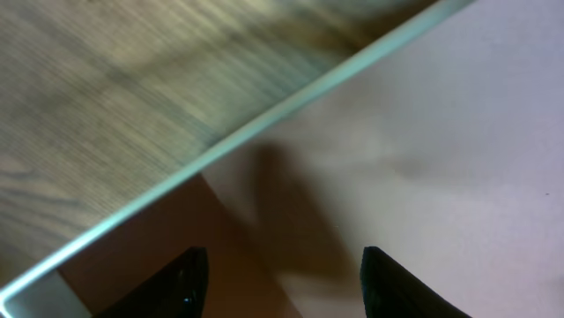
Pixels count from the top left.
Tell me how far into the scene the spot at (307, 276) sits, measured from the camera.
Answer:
6.1 inches
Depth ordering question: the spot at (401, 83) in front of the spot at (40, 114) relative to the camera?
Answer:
yes
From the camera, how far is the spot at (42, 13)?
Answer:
5.6 inches
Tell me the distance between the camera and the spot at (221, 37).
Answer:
5.0 inches
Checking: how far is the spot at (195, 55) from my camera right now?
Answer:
5.2 inches
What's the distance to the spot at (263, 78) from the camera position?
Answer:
5.1 inches
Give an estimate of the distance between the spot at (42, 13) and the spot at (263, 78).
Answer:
4.7 inches
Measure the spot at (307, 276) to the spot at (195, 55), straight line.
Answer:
5.0 inches
